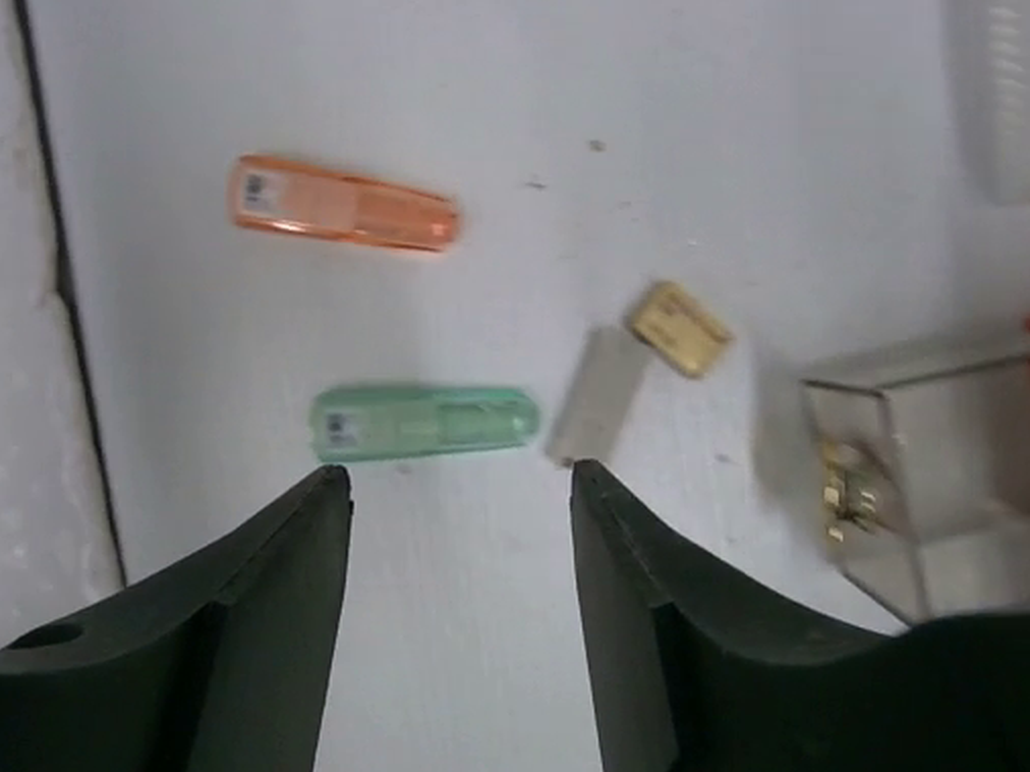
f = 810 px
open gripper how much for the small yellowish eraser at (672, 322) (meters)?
0.022
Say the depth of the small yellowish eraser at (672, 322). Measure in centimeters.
29.6
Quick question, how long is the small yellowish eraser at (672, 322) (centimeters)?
3.5
